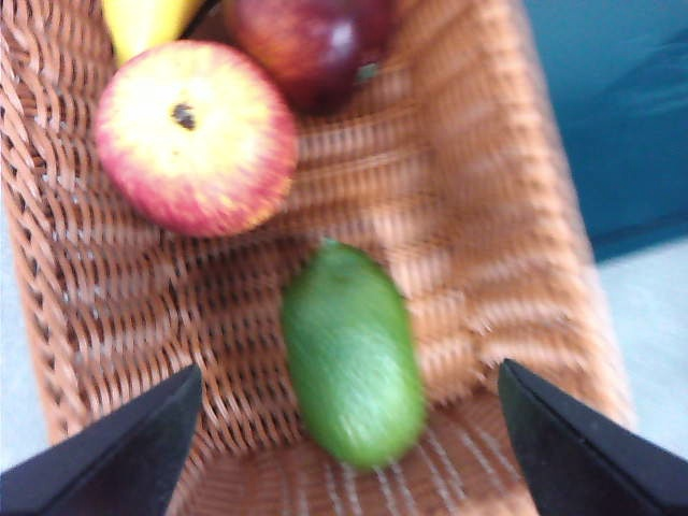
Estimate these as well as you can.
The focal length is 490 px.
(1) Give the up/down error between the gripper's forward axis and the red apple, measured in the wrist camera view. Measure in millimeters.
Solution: Up 52 mm.
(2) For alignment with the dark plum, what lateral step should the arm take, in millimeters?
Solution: Left 16 mm.
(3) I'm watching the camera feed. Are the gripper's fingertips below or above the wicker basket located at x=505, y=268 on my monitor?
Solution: Below.
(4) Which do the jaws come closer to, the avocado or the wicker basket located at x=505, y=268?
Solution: The avocado.
